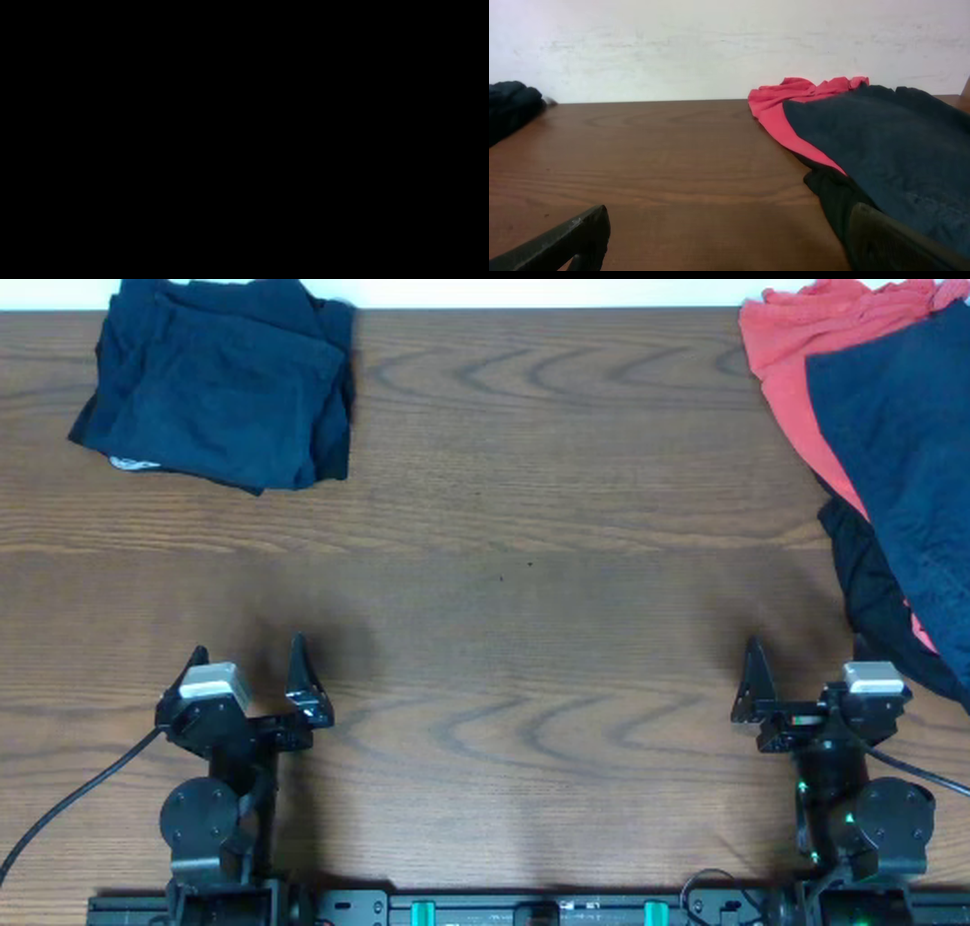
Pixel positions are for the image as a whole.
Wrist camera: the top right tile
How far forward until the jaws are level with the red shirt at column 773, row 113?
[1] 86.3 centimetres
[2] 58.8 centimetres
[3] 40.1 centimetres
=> 3
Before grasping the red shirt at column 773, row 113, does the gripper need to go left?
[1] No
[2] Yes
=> 1
